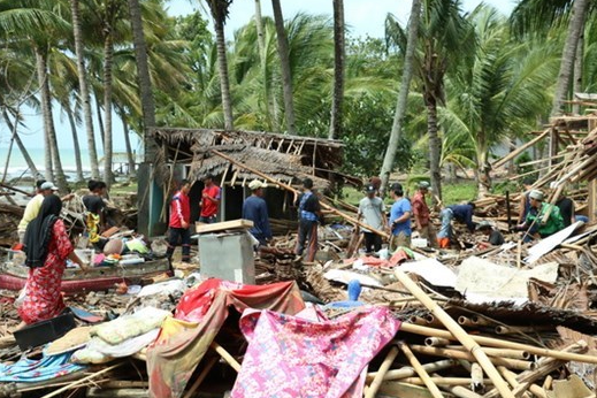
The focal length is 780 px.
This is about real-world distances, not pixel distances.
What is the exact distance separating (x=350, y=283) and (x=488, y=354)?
13.4ft

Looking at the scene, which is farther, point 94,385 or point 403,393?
point 94,385

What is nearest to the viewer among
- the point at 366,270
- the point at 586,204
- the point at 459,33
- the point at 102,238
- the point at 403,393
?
the point at 403,393

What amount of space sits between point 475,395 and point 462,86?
2426 cm

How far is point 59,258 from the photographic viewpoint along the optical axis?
26.3ft

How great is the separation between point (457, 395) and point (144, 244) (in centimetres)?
1012

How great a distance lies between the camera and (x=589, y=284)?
9100 mm

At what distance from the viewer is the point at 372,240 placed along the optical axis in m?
13.7

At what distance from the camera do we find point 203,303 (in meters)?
7.00

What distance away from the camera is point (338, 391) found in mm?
5290

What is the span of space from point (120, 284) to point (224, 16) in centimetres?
1214

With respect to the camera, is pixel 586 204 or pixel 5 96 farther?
pixel 5 96

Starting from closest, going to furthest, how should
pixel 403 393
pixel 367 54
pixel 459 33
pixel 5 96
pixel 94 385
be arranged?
pixel 403 393 → pixel 94 385 → pixel 459 33 → pixel 5 96 → pixel 367 54

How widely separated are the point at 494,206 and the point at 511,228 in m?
3.07

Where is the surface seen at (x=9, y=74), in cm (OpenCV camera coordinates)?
(-1181, -510, 3186)

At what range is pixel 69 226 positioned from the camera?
556 inches

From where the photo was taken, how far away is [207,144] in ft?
54.0

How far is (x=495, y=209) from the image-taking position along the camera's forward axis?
19.0m

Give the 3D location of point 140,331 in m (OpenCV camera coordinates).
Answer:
(-1.38, 1.16, 6.77)

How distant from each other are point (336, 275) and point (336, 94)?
9924mm

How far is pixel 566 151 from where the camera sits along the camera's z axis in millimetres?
12226

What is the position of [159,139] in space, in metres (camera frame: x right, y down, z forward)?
(-3.12, -1.33, 17.43)

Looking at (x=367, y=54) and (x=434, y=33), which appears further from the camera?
(x=367, y=54)
